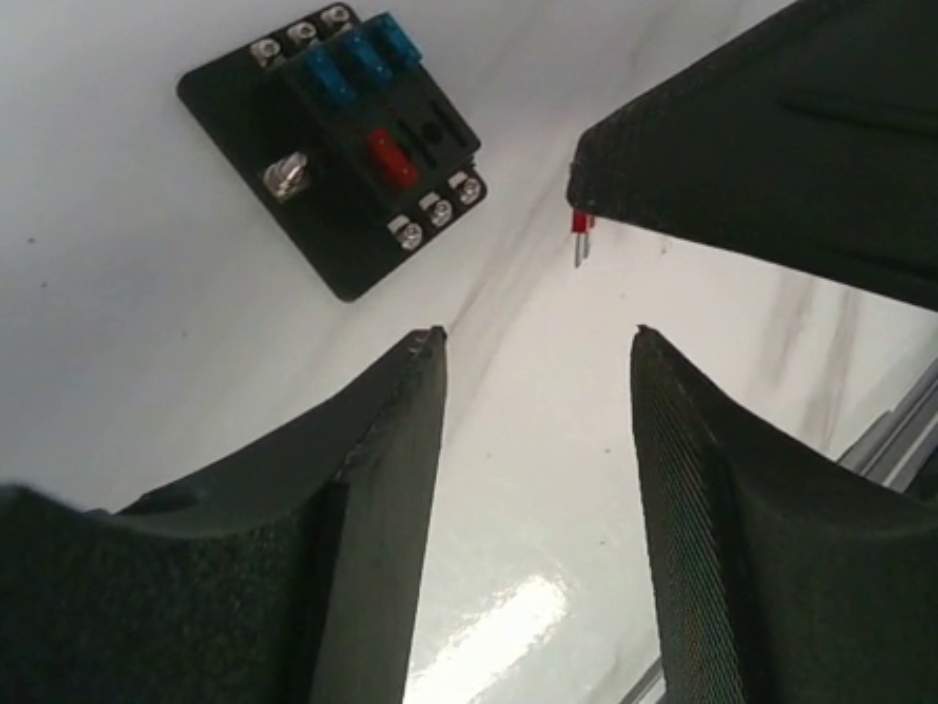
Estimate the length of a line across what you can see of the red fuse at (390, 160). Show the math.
Real size: about 2.0 cm
Endpoints: (369, 133), (411, 186)
Apparent size = sqrt((411 - 369)^2 + (186 - 133)^2) = 68 px
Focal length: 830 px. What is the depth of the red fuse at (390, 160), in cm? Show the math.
Distance from the camera = focal length * real size / apparent size = 830 * 2.0 / 68 = 24.4 cm
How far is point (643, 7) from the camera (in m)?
0.387
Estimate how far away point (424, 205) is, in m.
0.276
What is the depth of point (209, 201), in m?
0.243
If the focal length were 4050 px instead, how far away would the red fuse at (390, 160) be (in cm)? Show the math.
Distance from the camera = focal length * real size / apparent size = 4050 * 2.0 / 68 = 119.1 cm
